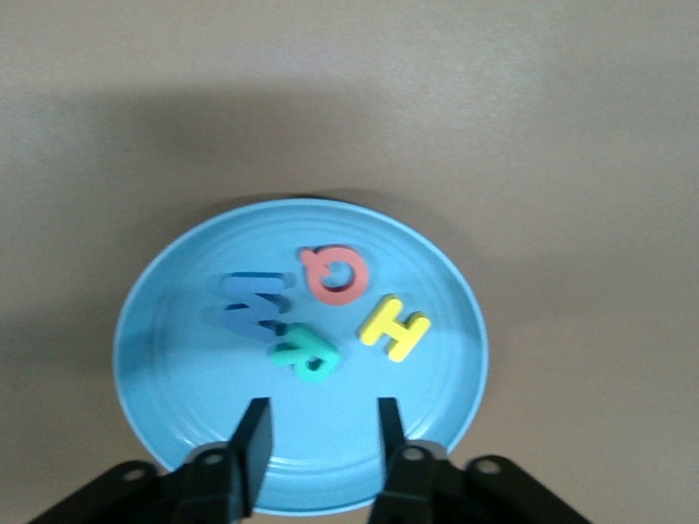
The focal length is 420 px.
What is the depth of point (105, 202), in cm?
21.2
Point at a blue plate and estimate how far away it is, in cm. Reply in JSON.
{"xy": [190, 373], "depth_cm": 23.9}
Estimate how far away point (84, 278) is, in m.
0.224
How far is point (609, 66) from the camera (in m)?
0.208
